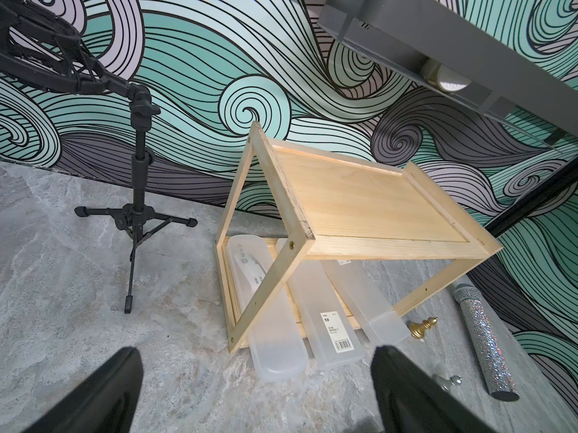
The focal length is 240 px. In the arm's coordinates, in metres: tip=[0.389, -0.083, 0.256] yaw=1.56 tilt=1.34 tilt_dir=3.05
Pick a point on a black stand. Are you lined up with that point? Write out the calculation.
Black stand: pixel (135, 212)
Spot straight below the gripper: below the picture
Error right in the picture ≈ -0.125 m
Error up in the picture ≈ 0.225 m
Picture right, in the arm's axes = (cos(yaw), sin(yaw)) = (cos(1.56), sin(1.56)) = (0.011, 1.000)
Picture up, in the arm's axes = (-sin(yaw), cos(yaw)) = (-1.000, 0.011)
Move = error right * picture right + error up * picture up = -0.125 * (0.011, 1.000) + 0.225 * (-1.000, 0.011) = (-0.226, -0.123) m
New position = tip + move = (0.389, -0.083) + (-0.226, -0.123) = (0.163, -0.206) m
Length of the move = sqrt((-0.226)^2 + (-0.123)^2) = 0.257 m
Lined up (within 0.02 m)? 0.257 >= 0.02, so no
